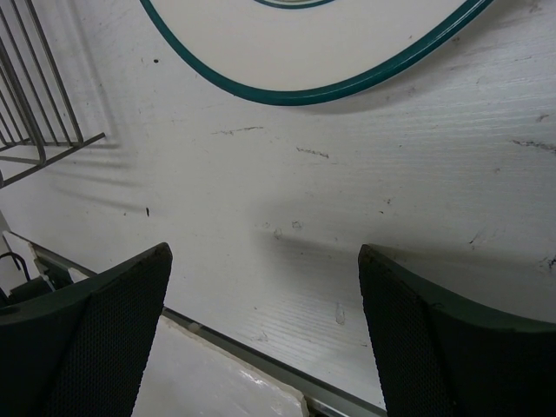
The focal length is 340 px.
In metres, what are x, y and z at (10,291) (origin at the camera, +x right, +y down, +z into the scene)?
(-0.406, 0.118, 0.511)

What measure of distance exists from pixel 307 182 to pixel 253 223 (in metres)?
0.049

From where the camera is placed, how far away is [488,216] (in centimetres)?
11.1

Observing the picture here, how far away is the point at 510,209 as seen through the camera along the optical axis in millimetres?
106

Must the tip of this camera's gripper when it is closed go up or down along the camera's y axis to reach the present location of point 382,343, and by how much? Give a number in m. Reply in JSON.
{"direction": "down", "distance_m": 0.027}

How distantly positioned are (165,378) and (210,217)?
0.286 m

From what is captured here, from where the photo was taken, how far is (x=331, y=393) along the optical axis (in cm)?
21.0

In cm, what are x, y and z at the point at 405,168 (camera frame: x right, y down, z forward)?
(4.6, -1.6, 12.3)

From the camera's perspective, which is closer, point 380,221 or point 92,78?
point 380,221

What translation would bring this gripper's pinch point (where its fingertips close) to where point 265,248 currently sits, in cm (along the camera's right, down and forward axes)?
(-0.1, 0.3, 4.3)

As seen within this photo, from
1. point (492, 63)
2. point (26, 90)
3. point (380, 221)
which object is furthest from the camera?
point (26, 90)

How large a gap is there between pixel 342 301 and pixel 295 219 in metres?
0.048

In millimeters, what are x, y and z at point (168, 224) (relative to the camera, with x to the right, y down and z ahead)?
(-82, 8, 253)

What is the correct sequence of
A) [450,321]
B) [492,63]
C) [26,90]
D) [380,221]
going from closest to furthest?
[450,321]
[492,63]
[380,221]
[26,90]

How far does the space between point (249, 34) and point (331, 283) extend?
118 millimetres

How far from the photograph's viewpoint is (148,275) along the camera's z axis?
0.123m

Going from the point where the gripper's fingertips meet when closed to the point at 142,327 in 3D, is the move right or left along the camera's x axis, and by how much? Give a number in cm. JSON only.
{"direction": "left", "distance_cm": 4.1}

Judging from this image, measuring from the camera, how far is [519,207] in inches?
4.11

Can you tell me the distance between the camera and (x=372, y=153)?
12.9cm

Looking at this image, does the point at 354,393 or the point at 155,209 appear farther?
the point at 155,209

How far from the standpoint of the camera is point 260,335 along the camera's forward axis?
0.233m

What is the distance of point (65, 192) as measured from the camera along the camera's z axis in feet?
1.238

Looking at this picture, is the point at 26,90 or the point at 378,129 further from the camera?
the point at 26,90

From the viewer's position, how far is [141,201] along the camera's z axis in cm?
26.7

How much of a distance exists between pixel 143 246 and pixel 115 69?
0.147m

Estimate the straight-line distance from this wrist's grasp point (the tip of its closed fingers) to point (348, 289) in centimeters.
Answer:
4.7
